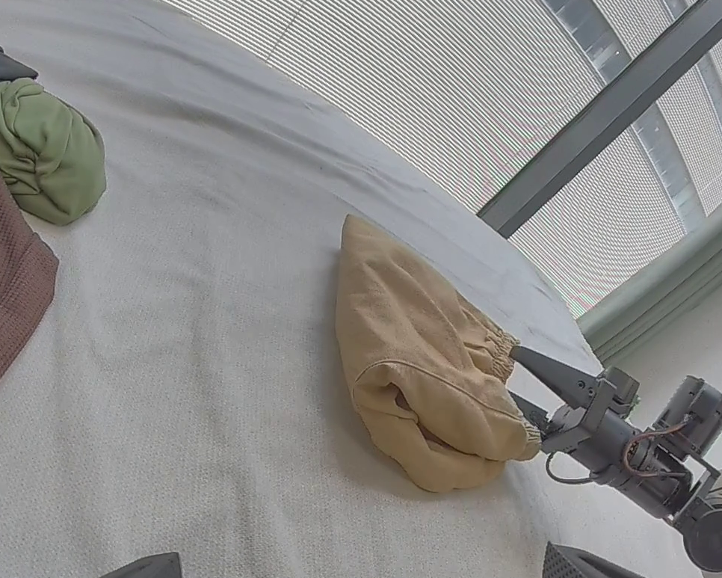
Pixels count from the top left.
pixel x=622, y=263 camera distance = 1.583m
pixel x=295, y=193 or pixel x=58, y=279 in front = pixel x=58, y=279
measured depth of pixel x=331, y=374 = 0.290m
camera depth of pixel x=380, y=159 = 0.921m
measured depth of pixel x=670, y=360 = 1.633m
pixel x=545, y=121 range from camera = 1.324m
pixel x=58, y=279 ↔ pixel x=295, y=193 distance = 0.303m
